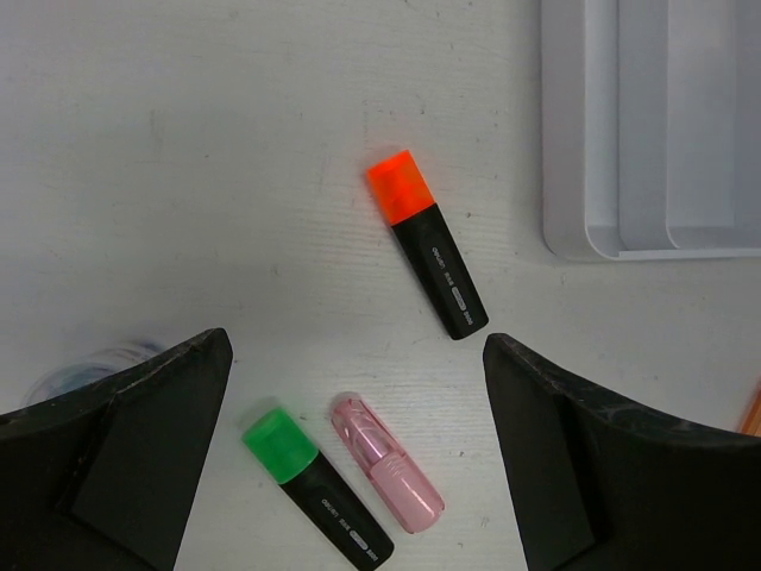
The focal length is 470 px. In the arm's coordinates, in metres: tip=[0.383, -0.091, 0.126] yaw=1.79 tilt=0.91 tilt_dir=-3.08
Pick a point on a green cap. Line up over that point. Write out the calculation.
Green cap: at (276, 439)
Going straight down, the gripper lands at: (326, 322)
Offset right in the image ≈ -0.026 m
Offset up in the image ≈ -0.059 m
Image right, in the arm's axes = (cos(yaw), sin(yaw)) = (cos(1.79), sin(1.79)) = (-0.217, 0.976)
Image up, in the arm's axes = (-sin(yaw), cos(yaw)) = (-0.976, -0.217)
Move = offset right * image right + offset up * image up = -0.026 * (-0.217, 0.976) + (-0.059) * (-0.976, -0.217) = (0.063, -0.013) m
Target = tip + move = (0.383, -0.091) + (0.063, -0.013) = (0.446, -0.104) m
Distance to move = sqrt(0.063^2 + (-0.013)^2) = 0.064 m
Lined up before moving (within 0.02 m)? 0.064 >= 0.02, so no
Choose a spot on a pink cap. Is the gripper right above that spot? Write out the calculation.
Pink cap: at (410, 496)
Going straight down, the gripper lands at: (326, 322)
Offset right in the image ≈ 0.044 m
Offset up in the image ≈ -0.095 m
Image right, in the arm's axes = (cos(yaw), sin(yaw)) = (cos(1.79), sin(1.79)) = (-0.217, 0.976)
Image up, in the arm's axes = (-sin(yaw), cos(yaw)) = (-0.976, -0.217)
Move = offset right * image right + offset up * image up = 0.044 * (-0.217, 0.976) + (-0.095) * (-0.976, -0.217) = (0.083, 0.064) m
Target = tip + move = (0.383, -0.091) + (0.083, 0.064) = (0.466, -0.027) m
Distance to move = sqrt(0.083^2 + 0.064^2) = 0.105 m
Lined up (within 0.02 m)? 0.105 >= 0.02, so no
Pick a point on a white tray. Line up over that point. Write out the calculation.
White tray: at (651, 89)
Going straight down, the gripper lands at: (326, 322)
Offset right in the image ≈ 0.174 m
Offset up in the image ≈ 0.126 m
Image right, in the arm's axes = (cos(yaw), sin(yaw)) = (cos(1.79), sin(1.79)) = (-0.217, 0.976)
Image up, in the arm's axes = (-sin(yaw), cos(yaw)) = (-0.976, -0.217)
Move = offset right * image right + offset up * image up = 0.174 * (-0.217, 0.976) + 0.126 * (-0.976, -0.217) = (-0.161, 0.142) m
Target = tip + move = (0.383, -0.091) + (-0.161, 0.142) = (0.222, 0.051) m
Distance to move = sqrt((-0.161)^2 + 0.142^2) = 0.215 m
Lined up before moving (within 0.02 m)? 0.215 >= 0.02, so no
